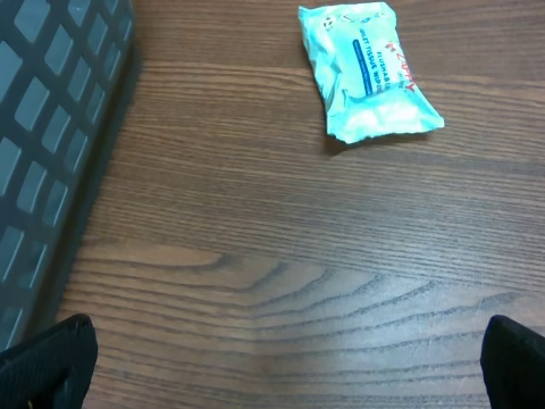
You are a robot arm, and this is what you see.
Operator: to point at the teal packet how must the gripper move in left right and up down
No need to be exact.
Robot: right by 63 mm, then up by 25 mm
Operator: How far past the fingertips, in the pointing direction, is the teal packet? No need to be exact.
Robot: 185 mm
